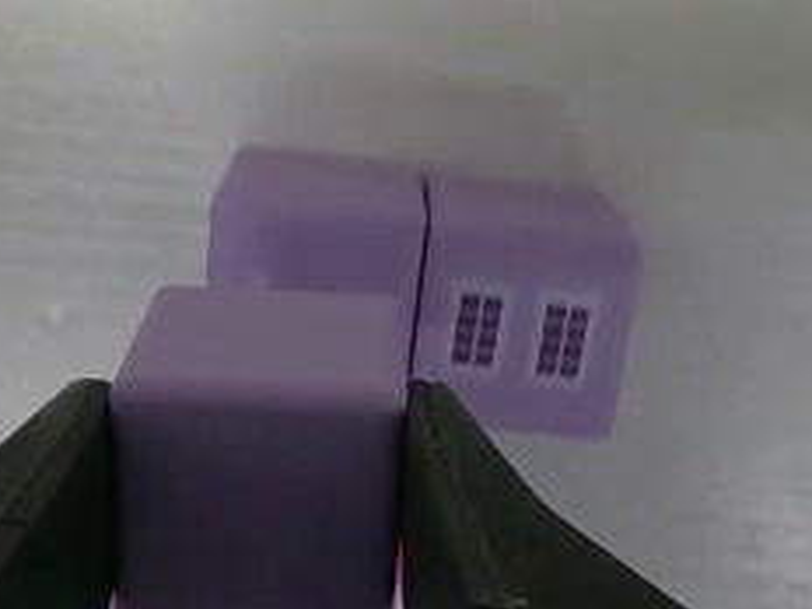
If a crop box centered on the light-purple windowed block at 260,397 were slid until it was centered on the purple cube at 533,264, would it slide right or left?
Right
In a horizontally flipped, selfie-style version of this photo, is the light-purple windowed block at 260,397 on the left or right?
Right
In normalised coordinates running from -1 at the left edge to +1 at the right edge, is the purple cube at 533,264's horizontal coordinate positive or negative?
Positive
